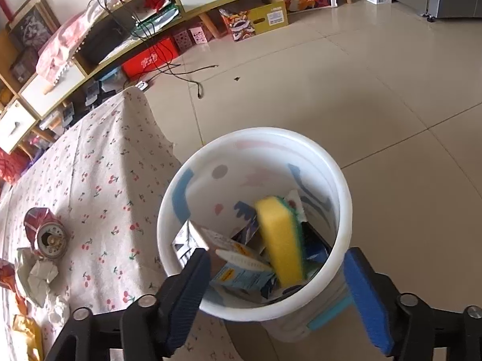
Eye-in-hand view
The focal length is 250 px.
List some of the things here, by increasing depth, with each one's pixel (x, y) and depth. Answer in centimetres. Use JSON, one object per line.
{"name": "white trash bin", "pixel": [218, 188], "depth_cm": 29.8}
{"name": "red cardboard box", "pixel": [165, 50], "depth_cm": 95.3}

